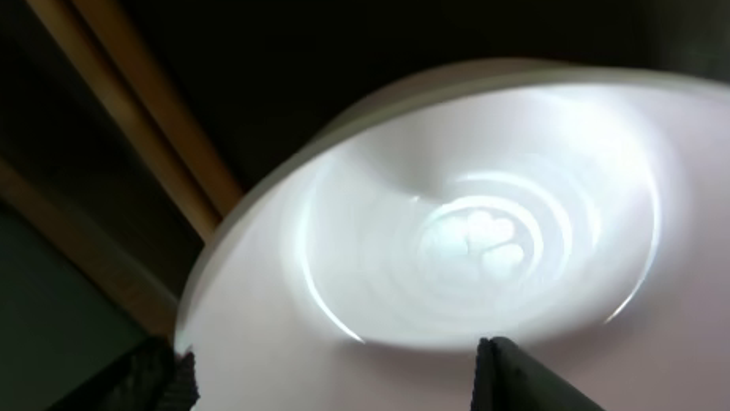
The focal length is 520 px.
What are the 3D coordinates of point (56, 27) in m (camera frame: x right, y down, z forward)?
(-0.064, -0.037, 0.099)

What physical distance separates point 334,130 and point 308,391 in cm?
6.7

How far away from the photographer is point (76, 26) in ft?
0.325

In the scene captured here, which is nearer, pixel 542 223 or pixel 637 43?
pixel 637 43

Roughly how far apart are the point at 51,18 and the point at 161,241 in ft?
0.196

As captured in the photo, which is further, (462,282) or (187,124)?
(462,282)

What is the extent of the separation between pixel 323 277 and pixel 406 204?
30mm

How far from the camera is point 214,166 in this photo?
0.117 metres

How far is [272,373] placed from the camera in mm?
120

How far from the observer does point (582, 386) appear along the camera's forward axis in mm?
138

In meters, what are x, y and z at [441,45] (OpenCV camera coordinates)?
(0.015, -0.033, 0.106)

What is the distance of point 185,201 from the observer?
120 mm

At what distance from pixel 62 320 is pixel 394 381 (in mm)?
92

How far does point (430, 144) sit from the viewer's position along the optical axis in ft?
0.377

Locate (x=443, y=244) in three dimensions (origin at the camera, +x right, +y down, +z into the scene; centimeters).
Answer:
(1.9, 0.9, 12.9)

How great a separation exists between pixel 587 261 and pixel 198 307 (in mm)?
94

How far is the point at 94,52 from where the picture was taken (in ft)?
0.334

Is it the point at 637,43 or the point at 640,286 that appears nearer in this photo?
the point at 637,43

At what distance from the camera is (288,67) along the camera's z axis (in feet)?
0.356

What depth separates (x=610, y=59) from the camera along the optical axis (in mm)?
108
